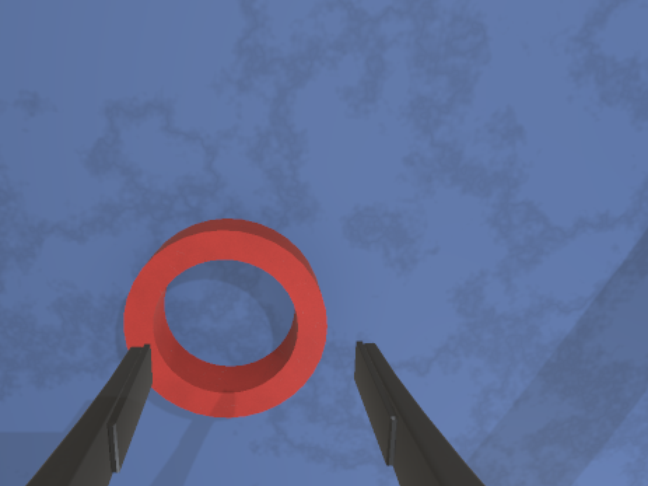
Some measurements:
how far ahead along the gripper direction is the roll of tape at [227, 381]
9.6 cm
If you want to line up with the roll of tape, is it a left or a right move?
Left
